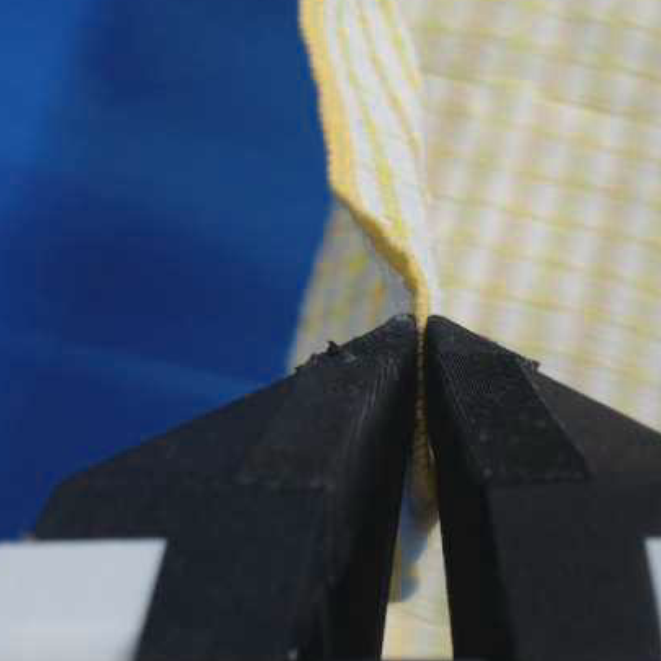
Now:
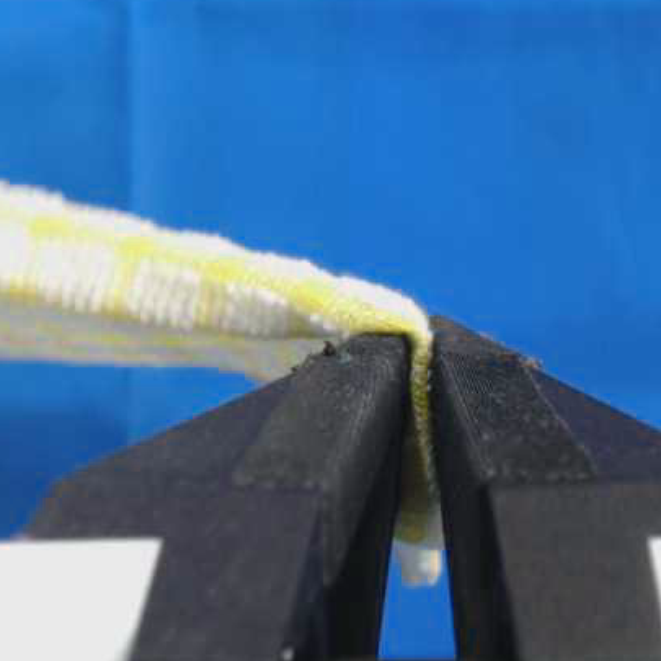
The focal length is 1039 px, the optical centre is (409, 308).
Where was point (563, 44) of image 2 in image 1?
out of view
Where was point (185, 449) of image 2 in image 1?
on the gripper
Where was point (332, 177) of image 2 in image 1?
out of view
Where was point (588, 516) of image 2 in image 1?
on the gripper
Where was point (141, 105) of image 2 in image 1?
out of view
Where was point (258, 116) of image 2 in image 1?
out of view
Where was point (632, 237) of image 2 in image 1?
out of view
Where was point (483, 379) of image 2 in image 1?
on the gripper
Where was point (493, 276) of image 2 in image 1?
out of view
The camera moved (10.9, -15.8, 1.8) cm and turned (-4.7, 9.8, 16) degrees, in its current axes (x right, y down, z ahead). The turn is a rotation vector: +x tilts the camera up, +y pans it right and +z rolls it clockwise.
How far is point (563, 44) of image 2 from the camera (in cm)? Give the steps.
Match in image 1: out of view, so can't triangulate
Depth by eye ≈ 37.1 cm
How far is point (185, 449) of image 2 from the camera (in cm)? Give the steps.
Match in image 1: it moves with the camera, so can't triangulate
Depth by eye ≈ 8.8 cm
